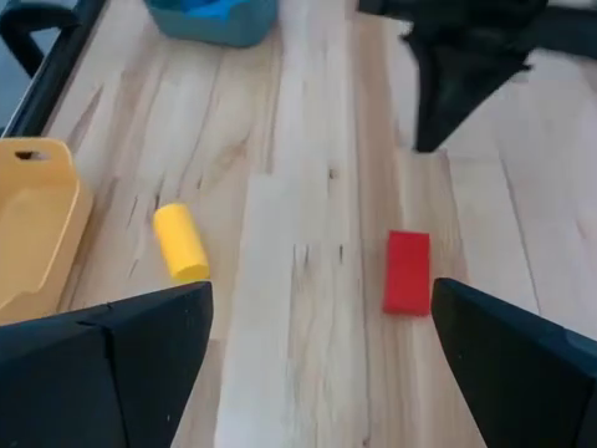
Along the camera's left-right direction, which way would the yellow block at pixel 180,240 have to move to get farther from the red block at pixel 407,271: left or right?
left

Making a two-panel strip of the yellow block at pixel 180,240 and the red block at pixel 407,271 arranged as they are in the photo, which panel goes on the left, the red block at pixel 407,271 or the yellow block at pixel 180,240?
the yellow block

